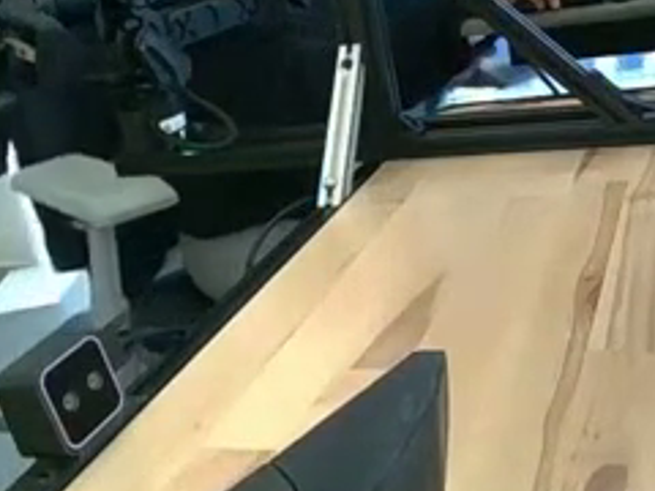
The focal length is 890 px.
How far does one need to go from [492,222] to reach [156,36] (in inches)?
16.07

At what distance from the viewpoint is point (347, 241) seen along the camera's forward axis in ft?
2.189

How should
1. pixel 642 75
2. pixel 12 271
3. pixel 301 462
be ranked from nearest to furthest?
pixel 301 462 < pixel 642 75 < pixel 12 271

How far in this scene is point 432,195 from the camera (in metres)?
0.718

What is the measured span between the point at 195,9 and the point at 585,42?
0.443 m

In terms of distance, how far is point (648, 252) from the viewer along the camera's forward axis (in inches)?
21.15

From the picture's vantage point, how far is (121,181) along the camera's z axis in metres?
0.945

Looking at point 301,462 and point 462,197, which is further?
point 462,197

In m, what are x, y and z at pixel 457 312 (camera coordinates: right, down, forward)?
(0.078, 0.039, 0.522)

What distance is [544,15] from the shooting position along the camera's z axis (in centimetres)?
102.4

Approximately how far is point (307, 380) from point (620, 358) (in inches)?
6.56

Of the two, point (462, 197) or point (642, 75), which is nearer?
point (462, 197)

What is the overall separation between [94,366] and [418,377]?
0.399m

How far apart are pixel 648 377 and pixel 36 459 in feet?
0.971

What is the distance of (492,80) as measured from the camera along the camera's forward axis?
862 millimetres

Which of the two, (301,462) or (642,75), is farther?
(642,75)

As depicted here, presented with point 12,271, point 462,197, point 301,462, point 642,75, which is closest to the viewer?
point 301,462

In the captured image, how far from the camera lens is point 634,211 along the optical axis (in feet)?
1.970

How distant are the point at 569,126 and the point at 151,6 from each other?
40.6 centimetres

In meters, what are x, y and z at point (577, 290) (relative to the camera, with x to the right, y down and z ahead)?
(0.149, 0.027, 0.512)

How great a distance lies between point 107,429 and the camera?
47.5cm

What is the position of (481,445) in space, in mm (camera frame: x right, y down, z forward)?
(70, 91, 397)

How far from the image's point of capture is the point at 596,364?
0.436m
